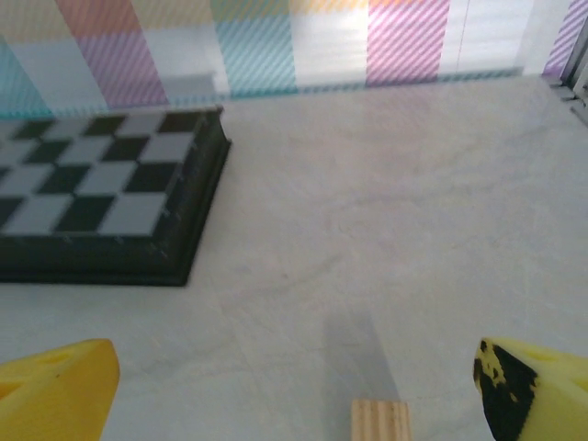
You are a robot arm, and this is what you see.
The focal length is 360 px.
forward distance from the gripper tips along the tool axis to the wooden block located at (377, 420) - 0.050 meters
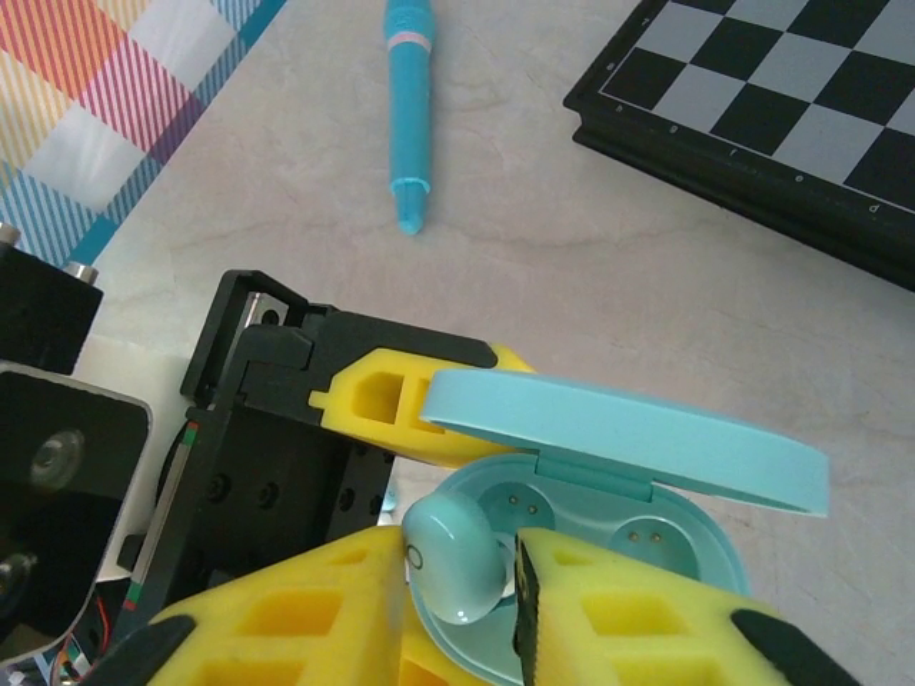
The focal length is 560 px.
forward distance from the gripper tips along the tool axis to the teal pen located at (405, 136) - 0.404 meters
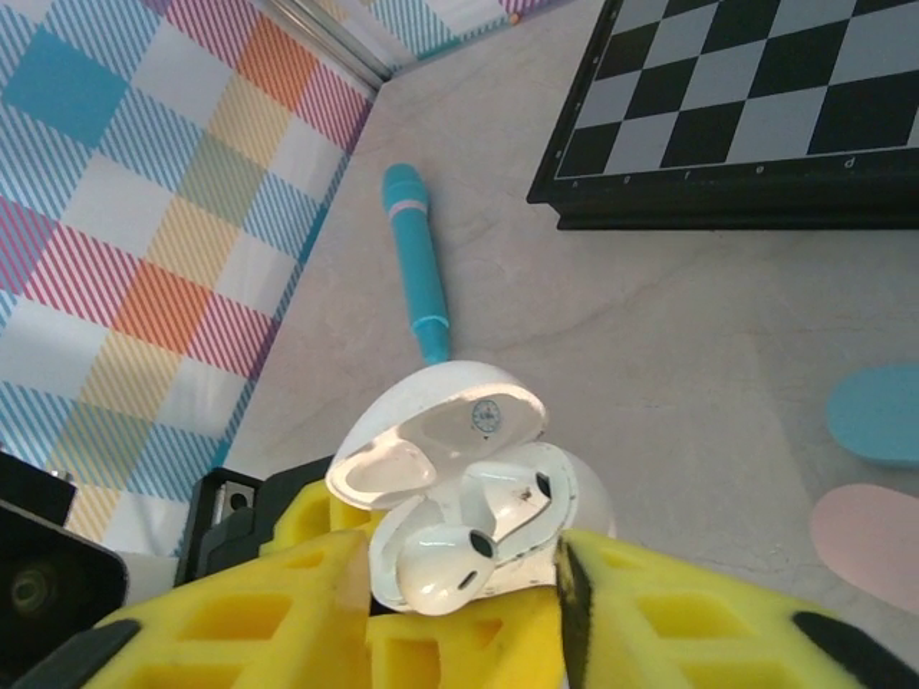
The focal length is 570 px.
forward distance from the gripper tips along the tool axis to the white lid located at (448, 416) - 0.018 meters
